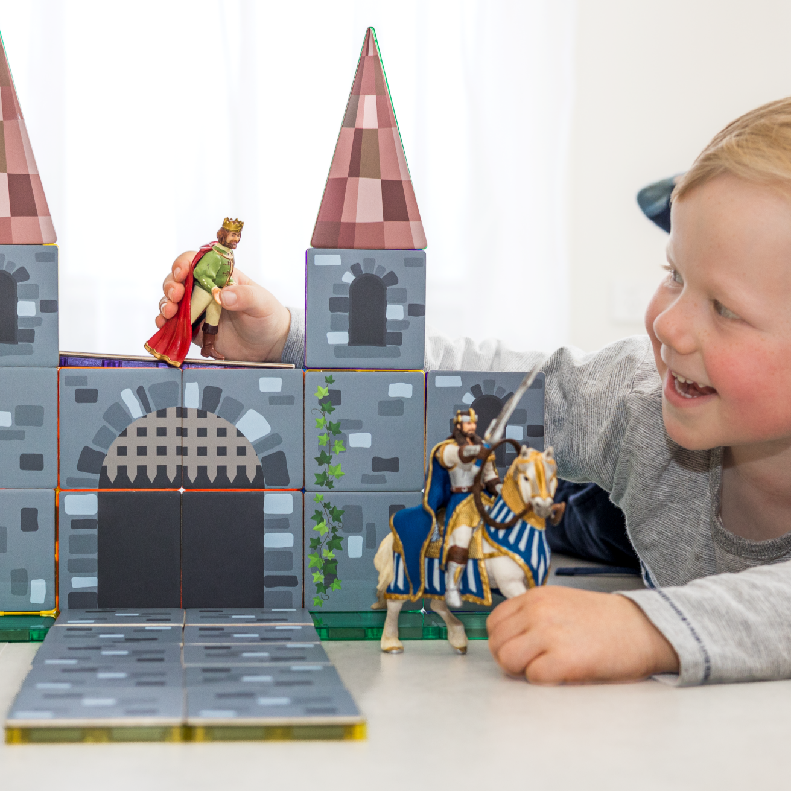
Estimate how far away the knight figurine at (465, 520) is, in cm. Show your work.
Opposite edges: (472, 409), (452, 607)
Actual size ≈ 14.9 cm
Apparent size = √((472 − 452)² + (607 − 409)²) = 199 px
Focal length ≈ 840 px
Depth = focal length × actual size / apparent size = 840 × 14.9 / 199 = 62.9 cm
